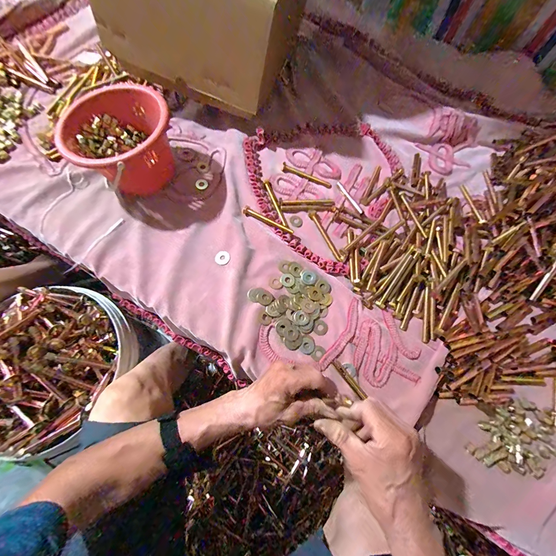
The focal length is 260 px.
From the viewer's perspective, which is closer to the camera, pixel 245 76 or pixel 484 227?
pixel 484 227

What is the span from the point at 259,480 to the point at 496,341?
0.582 meters

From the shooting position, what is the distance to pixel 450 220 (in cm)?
51.6

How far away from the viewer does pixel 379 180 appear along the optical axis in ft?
1.808

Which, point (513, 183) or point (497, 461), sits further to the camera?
point (513, 183)

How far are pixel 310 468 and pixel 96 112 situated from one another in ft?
2.842

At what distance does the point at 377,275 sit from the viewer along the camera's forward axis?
1.531 feet

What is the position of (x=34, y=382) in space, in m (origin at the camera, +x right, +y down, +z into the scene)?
(-0.434, 0.186, 0.472)

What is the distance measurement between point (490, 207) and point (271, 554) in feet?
2.844

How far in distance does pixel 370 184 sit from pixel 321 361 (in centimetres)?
37.1

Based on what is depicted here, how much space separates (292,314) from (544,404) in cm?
43.4

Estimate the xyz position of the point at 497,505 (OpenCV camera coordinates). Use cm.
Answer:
(32.0, 33.2, 38.6)

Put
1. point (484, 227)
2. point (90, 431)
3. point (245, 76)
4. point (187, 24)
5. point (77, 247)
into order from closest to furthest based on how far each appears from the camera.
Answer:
point (90, 431)
point (77, 247)
point (484, 227)
point (187, 24)
point (245, 76)

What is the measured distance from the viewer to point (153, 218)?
1.614 feet

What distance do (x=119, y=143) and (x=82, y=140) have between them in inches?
2.30

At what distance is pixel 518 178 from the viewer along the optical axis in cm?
56.8

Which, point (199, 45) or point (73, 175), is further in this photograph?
point (199, 45)

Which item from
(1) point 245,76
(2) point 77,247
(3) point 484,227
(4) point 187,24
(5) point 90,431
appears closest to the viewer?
(5) point 90,431

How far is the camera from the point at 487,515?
38.1cm

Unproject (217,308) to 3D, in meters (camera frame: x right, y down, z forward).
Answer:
(-0.102, 0.051, 0.446)

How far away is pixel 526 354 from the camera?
449mm

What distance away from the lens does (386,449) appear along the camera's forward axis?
10.61 inches

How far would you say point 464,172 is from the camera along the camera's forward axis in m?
0.581
